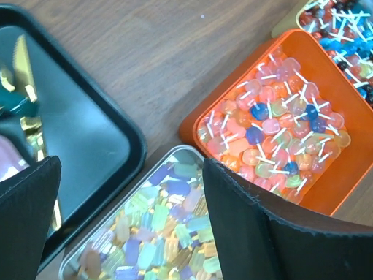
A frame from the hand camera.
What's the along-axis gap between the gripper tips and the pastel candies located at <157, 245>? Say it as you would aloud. Twenty-seven millimetres
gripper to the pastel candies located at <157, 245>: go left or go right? Right
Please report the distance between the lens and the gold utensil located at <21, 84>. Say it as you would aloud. Three hundred fourteen millimetres
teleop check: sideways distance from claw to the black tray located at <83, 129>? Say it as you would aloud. Sixty-four millimetres to the left
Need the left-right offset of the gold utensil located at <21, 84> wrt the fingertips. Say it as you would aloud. One hundred thirty millimetres to the left
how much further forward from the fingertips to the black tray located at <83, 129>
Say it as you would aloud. One hundred twenty-eight millimetres
